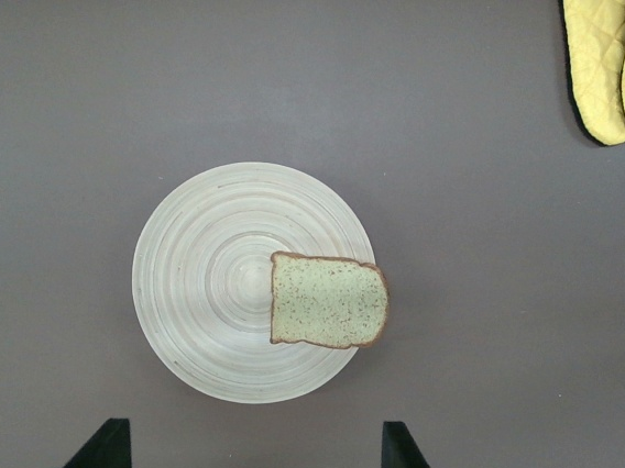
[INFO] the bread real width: 141 millimeters
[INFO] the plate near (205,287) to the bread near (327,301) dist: 157 millimeters
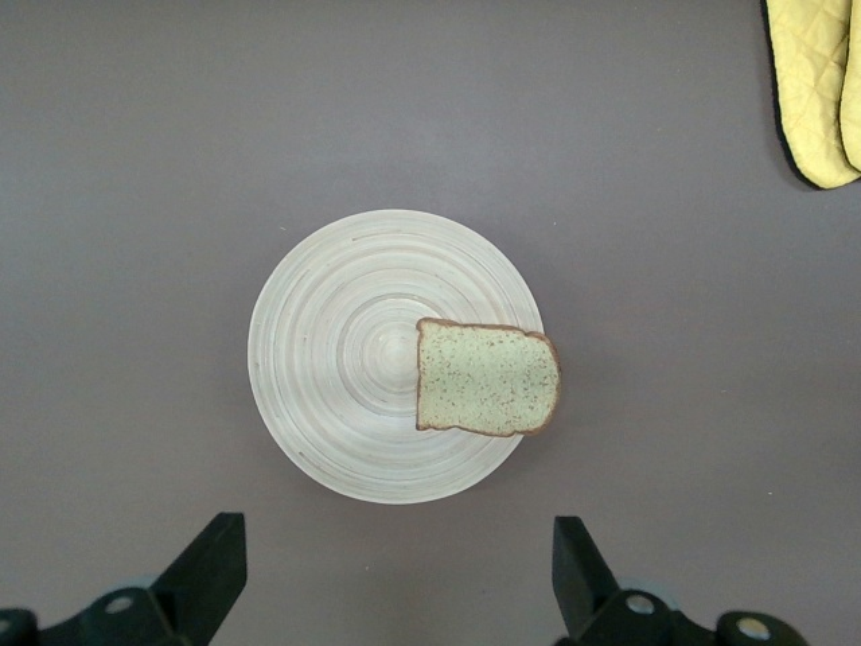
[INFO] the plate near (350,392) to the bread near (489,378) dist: 149 millimeters
